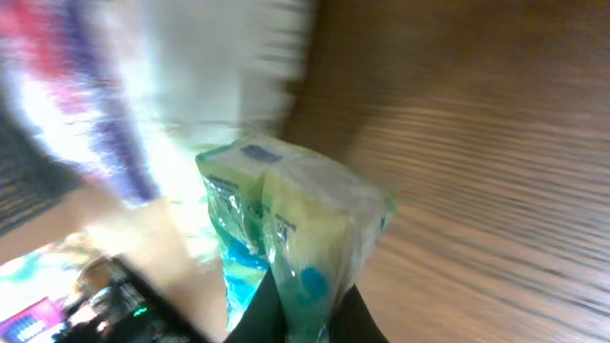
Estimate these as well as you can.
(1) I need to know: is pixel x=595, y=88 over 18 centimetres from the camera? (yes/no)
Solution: no
